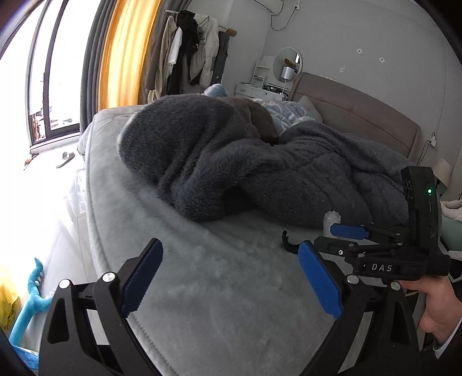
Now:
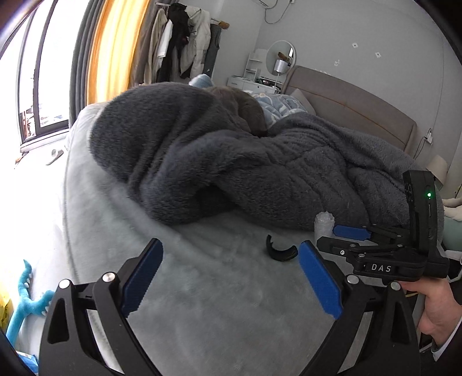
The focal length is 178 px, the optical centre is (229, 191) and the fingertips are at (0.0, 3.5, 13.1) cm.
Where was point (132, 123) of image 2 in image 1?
[165, 130]
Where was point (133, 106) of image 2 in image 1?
[165, 115]
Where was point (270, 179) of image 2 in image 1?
[286, 181]
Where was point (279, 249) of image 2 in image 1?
[293, 244]
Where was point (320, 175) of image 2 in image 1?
[327, 179]
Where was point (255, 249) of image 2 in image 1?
[273, 243]
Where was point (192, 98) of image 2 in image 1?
[216, 109]
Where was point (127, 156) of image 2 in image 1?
[159, 160]
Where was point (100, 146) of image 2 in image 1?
[132, 150]
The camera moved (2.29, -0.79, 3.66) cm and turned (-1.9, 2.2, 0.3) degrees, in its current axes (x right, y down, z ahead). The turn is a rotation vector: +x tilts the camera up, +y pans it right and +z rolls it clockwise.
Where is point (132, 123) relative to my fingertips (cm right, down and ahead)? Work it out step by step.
Same point in image 1: (165, 130)
Lens distortion: too large to triangulate
Depth ≈ 19.1 cm
Right of the camera ≈ -12.5 cm
Down from the camera ≈ -8.8 cm
From the fingertips = (right, down, depth) − fingertips = (-12.5, -8.8, 19.1) − (0.0, 3.5, 13.1) = (-12.5, -12.3, 6.0) cm
Between the fingers? no
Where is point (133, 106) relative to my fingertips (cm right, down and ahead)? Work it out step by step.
Same point in image 1: (165, 115)
Lens distortion: too large to triangulate
Depth ≈ 18.9 cm
Right of the camera ≈ -12.6 cm
Down from the camera ≈ -11.1 cm
From the fingertips = (right, down, depth) − fingertips = (-12.6, -11.1, 18.9) − (0.0, 3.5, 13.1) = (-12.6, -14.6, 5.8) cm
Between the fingers? no
